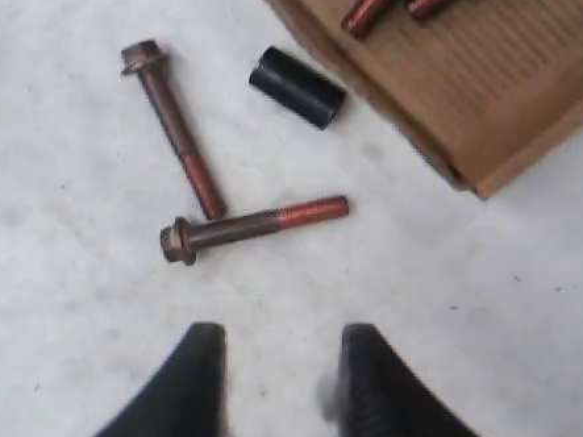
How far is the table at 549,378 from me, looking through this camera? I need it in centimetres. Spell it out. -> Twenty-six centimetres.
How far is the spot at pixel 266,331 from me, looking through this camera? I need it in centimetres. Spell it out. -> Twenty-seven centimetres.
How far is the box at 575,34 from me, looking through this camera? I need it in centimetres. Spell it out. -> Twenty-three centimetres.
